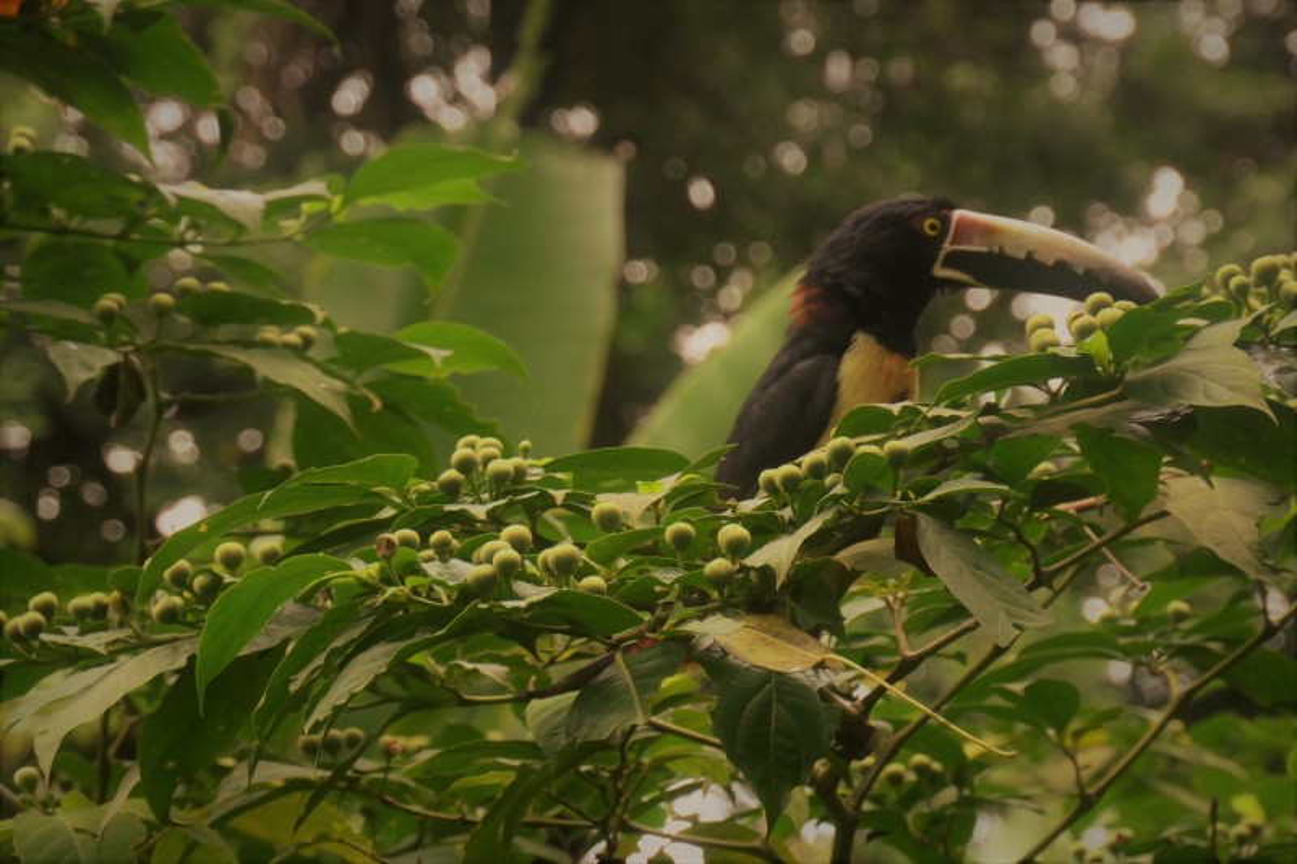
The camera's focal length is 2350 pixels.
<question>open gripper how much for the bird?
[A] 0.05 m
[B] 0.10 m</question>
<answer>B</answer>
